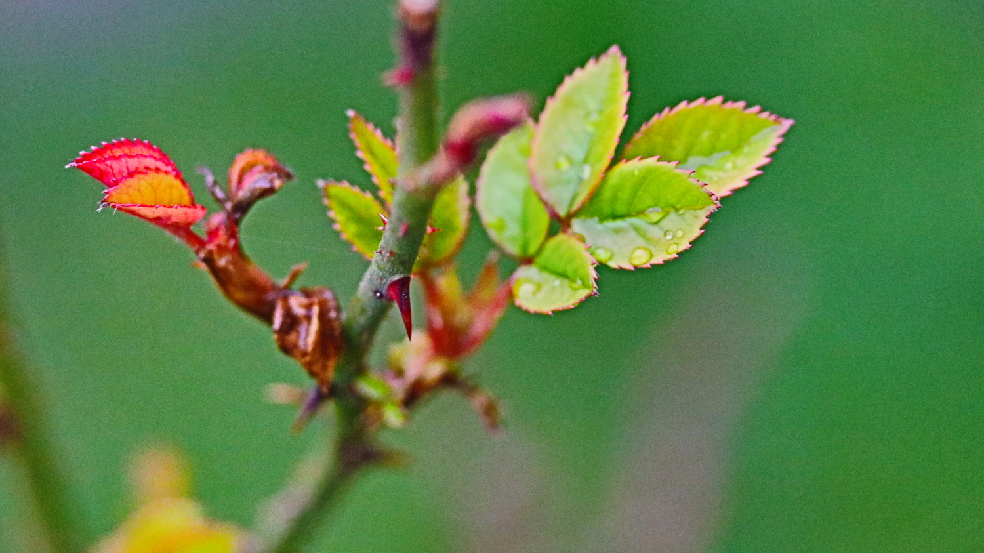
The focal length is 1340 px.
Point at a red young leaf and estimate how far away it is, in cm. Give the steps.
Pixel: (124, 161)
Opposite edges: (68, 164), (178, 167)
Span in pixels = √((178 - 68)² + (167 - 164)²) = 110 px
True span ≈ 1.0 cm
Distance = focal length × true span / span in pixels = 1340 × 1.0 / 110 = 12.2 cm
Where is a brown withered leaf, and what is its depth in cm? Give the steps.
Pixel: (310, 330)
Opposite edges: (296, 290), (327, 389)
Span in pixels = √((327 - 296)² + (389 - 290)²) = 104 px
True span ≈ 1.0 cm
Distance = focal length × true span / span in pixels = 1340 × 1.0 / 104 = 12.9 cm
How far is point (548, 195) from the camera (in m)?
0.140
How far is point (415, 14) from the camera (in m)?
0.112
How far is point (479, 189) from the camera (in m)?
0.146
